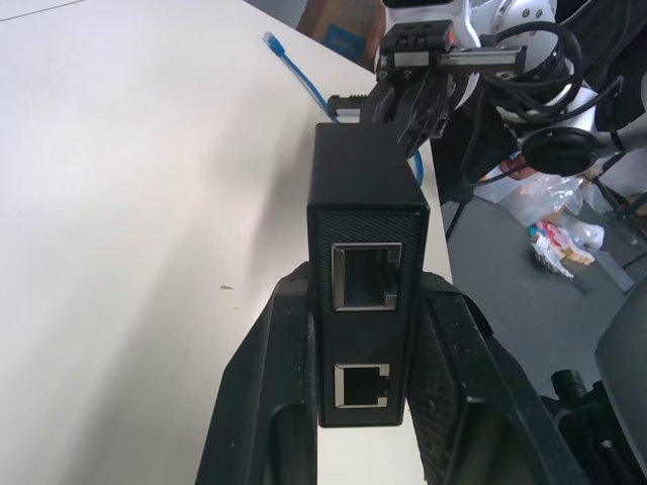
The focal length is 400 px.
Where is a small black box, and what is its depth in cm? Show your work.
Location: (367, 204)
Opposite edges: (311, 274), (420, 274)
Apparent size = 420 − 311 = 109 px
Real size ≈ 2.0 cm
Depth = focal length × real size ÷ apparent size = 400 × 2.0 ÷ 109 = 7.3 cm
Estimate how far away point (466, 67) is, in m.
0.213
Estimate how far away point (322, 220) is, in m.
0.071
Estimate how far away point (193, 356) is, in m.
0.186
